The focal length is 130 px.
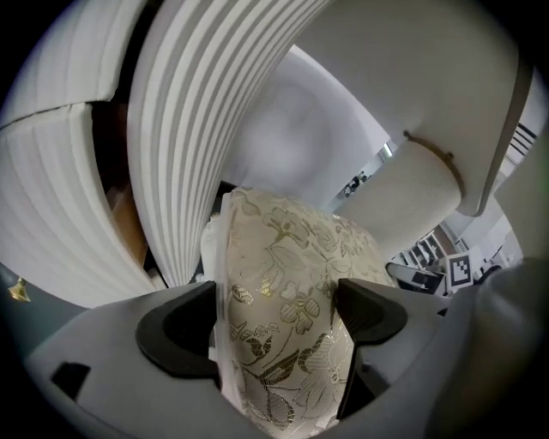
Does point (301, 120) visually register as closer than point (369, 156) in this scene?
Yes

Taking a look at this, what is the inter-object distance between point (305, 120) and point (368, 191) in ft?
1.220

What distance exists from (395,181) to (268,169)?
0.504 metres

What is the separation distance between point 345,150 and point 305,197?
1.095 feet

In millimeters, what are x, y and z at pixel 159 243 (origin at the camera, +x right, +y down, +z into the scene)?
(-147, 31, 129)

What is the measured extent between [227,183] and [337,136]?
22.50 inches

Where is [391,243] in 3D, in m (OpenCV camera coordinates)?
(0.339, 0.073, 0.312)

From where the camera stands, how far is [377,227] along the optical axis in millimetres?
323

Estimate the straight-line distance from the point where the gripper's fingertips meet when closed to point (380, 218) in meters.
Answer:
0.357

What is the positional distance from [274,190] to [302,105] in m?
0.418

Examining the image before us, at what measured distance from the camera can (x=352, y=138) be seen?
0.517m

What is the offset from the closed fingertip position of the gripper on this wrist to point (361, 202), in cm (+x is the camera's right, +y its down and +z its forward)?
(25.6, -10.5, 25.7)

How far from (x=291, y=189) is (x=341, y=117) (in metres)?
0.427

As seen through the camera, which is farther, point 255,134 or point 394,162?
point 255,134

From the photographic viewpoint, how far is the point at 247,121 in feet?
1.409

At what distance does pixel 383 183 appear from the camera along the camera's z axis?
1.039 feet

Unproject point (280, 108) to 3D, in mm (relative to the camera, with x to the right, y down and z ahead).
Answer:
(13, -424, 410)

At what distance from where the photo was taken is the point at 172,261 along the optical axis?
18.4 cm

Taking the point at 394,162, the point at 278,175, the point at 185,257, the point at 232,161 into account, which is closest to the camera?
the point at 185,257

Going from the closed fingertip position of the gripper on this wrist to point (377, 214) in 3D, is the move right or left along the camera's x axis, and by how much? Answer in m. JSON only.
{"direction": "right", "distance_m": 0.279}

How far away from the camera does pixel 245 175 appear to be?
600 millimetres

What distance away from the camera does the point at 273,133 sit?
479 millimetres

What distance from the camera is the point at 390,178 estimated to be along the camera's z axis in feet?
0.973

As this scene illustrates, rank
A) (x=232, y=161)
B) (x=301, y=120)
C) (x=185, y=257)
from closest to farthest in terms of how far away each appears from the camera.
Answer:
(x=185, y=257)
(x=301, y=120)
(x=232, y=161)

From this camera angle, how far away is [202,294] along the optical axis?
2.72 inches
